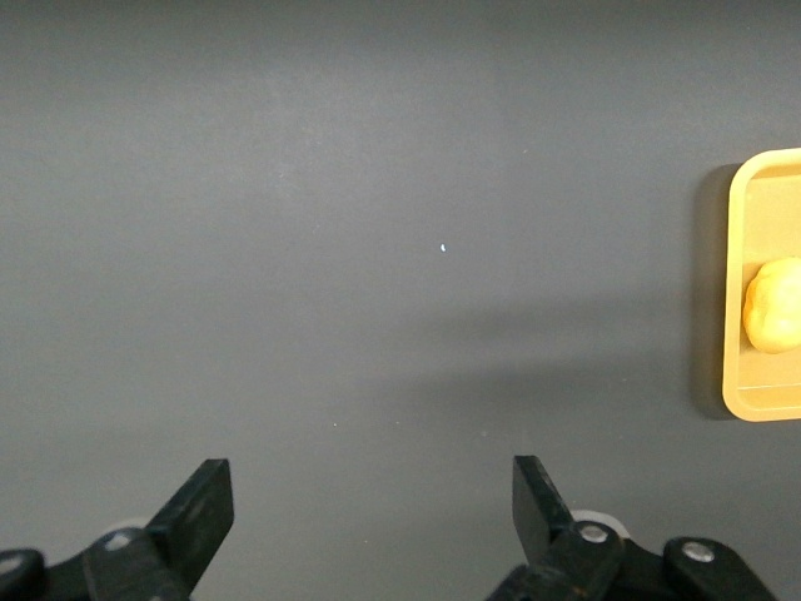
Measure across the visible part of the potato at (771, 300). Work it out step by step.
True size ≈ 8.6 cm
Endpoints: (771, 262), (771, 353)
Size in pixels = 353 − 262 = 91 px
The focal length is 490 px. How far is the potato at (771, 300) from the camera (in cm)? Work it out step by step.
Distance from the camera = focal length × true size / size in pixels = 490 × 8.6 / 91 = 46.3 cm
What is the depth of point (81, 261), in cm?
49.2
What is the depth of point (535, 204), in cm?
47.5
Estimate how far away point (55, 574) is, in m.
0.102
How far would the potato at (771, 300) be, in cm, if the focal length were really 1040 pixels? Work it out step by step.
Distance from the camera = focal length × true size / size in pixels = 1040 × 8.6 / 91 = 98.3 cm
